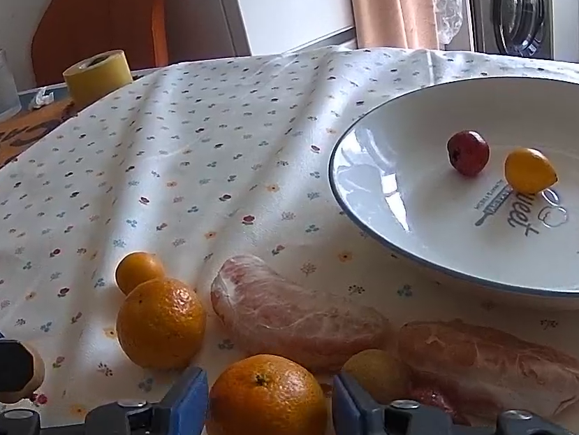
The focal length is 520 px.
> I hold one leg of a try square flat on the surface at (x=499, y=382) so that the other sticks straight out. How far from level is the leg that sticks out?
53 degrees.
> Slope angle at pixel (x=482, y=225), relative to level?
1 degree.
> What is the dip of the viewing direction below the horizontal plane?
33 degrees.
